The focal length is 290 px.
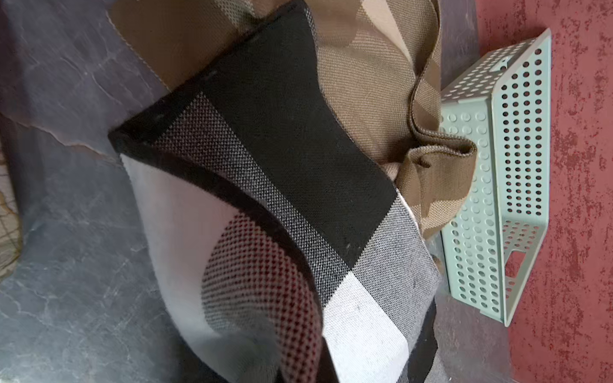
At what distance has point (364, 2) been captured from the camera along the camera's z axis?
0.27 meters

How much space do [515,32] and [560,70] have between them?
86 millimetres

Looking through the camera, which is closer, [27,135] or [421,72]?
[27,135]

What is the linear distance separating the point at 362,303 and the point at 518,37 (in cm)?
47.4

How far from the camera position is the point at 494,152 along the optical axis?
0.32 meters

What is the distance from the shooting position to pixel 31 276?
0.450 ft

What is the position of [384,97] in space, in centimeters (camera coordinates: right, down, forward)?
(8.2, -9.1, 29.9)

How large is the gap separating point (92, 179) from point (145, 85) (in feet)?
0.18

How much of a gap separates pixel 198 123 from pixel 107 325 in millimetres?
118

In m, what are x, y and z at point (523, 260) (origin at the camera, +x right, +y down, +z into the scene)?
(0.375, 0.111, 0.500)

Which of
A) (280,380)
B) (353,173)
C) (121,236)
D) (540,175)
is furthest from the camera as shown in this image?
(540,175)

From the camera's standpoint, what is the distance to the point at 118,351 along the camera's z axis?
166mm

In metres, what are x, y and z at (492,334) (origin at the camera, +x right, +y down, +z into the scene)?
(0.431, 0.310, 0.672)

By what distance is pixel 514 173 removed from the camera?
21.31 inches

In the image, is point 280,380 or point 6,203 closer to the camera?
point 280,380

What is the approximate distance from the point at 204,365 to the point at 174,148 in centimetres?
14.2

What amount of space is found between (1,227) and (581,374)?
106.3 centimetres

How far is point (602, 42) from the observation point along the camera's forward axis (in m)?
0.39

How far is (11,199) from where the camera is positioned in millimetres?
112

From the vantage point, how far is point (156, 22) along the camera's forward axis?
15.9cm

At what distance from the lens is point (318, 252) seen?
0.21 meters

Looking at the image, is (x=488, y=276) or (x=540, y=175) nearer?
(x=488, y=276)

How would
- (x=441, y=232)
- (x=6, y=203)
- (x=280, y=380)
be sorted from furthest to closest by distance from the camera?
(x=441, y=232), (x=6, y=203), (x=280, y=380)
